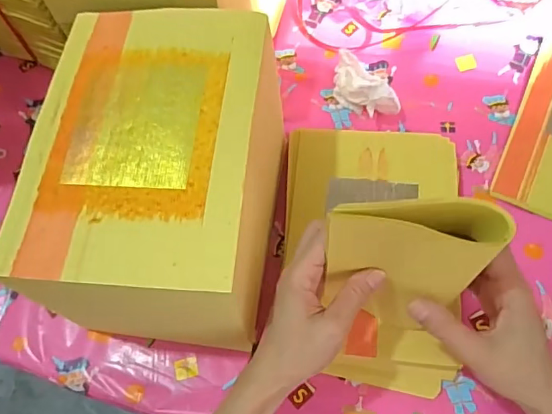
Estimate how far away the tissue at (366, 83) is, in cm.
53.2
